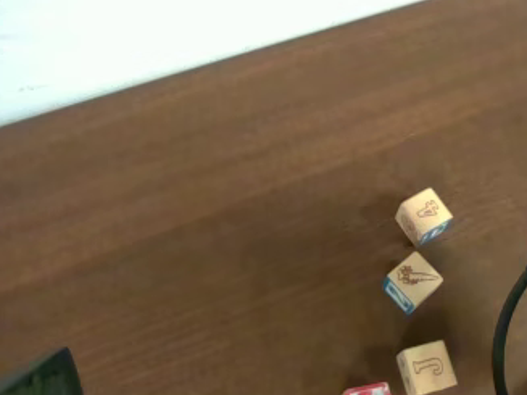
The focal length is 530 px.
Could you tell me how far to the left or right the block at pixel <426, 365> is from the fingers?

5.9cm right

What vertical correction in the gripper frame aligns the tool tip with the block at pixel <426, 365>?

19.2cm down

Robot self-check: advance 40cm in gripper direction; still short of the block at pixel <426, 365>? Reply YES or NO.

NO

